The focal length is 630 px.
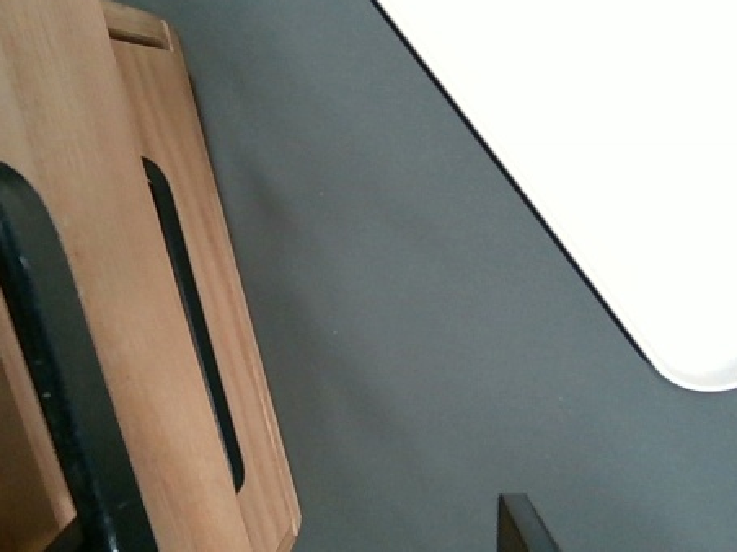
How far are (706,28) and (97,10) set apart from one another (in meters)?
0.29

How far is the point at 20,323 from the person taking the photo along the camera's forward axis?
0.11 metres

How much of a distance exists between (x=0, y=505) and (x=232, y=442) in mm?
150

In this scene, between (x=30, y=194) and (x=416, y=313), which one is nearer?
(x=30, y=194)

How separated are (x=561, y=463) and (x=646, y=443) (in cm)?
5.1

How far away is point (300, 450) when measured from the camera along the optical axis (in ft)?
1.41

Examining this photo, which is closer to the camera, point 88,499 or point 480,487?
point 88,499

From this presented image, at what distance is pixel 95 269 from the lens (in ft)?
0.61

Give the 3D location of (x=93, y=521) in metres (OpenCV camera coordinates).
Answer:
(-0.052, 0.047, 0.116)

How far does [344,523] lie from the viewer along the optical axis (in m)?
0.44

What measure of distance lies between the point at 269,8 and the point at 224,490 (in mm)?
270

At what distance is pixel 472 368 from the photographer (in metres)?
0.39

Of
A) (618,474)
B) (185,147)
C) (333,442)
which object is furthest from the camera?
(333,442)

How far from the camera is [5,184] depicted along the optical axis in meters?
0.12

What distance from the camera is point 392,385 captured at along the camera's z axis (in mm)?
405

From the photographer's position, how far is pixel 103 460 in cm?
11.9

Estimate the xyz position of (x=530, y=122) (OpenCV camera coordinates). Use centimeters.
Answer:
(8.8, -8.4, 34.9)

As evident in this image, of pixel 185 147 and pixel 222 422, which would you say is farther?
pixel 185 147

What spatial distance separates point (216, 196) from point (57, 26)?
20.0 centimetres

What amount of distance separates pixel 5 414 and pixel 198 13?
11.52 inches

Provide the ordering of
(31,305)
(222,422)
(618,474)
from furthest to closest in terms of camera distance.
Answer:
(618,474) → (222,422) → (31,305)

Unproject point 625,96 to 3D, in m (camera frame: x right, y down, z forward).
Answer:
(0.135, -0.095, 0.338)

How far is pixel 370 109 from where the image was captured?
1.200 feet
